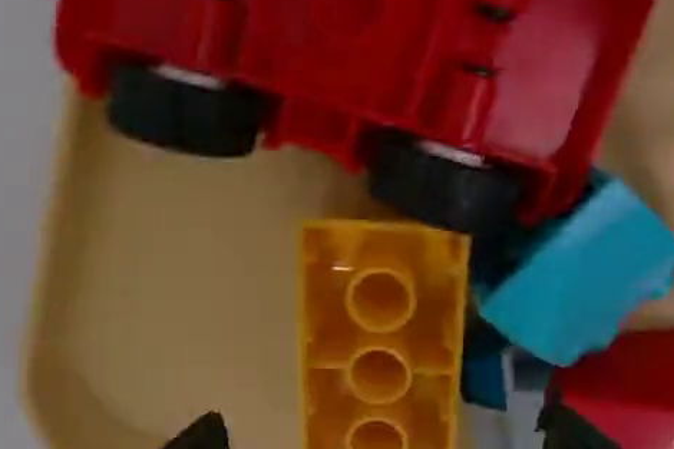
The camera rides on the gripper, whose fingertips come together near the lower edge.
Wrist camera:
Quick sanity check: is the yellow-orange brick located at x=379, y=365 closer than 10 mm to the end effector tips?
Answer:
no
